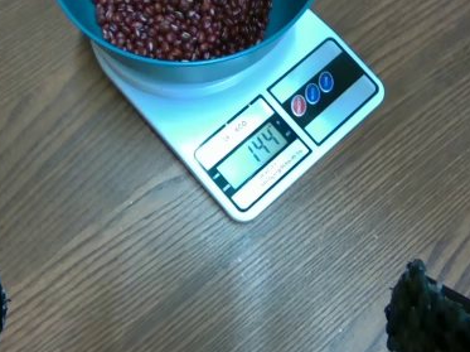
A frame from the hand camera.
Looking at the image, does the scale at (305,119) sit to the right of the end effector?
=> Yes
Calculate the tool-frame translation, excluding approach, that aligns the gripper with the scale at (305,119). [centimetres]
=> Right 7.3 centimetres / down 4.0 centimetres
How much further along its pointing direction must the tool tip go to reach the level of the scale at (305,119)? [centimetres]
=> 20.3 centimetres
